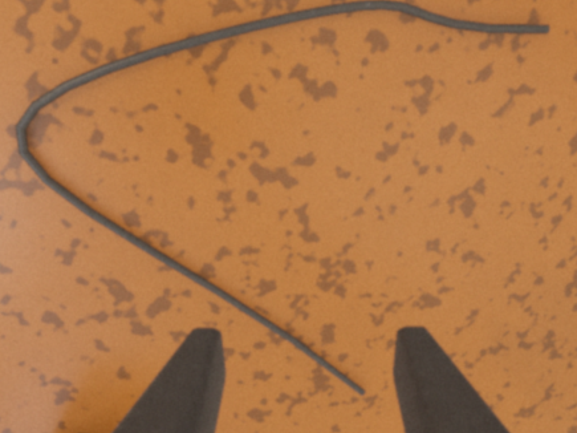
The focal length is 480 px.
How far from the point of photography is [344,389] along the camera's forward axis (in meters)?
0.27

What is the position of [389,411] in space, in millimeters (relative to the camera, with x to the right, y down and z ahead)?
(59, 115, 280)

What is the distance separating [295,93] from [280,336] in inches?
4.73

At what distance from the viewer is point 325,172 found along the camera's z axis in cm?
21.0

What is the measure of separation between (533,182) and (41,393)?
257mm

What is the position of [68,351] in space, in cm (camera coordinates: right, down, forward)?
(-10.1, 6.2, 22.5)

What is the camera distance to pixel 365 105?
0.657 feet

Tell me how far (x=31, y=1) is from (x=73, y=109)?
0.04 m

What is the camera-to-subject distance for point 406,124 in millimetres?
207

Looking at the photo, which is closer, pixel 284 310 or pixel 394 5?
pixel 394 5

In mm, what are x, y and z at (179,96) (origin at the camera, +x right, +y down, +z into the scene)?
(-41, -46, 187)

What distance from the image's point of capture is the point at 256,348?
24.3 cm

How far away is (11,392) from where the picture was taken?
0.751ft

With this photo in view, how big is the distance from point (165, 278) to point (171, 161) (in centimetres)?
5.5

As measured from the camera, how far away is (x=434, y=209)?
227 millimetres

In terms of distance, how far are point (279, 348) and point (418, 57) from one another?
15.2 cm

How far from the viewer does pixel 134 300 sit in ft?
0.72

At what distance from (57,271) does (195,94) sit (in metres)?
0.10

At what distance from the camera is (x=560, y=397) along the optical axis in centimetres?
30.3
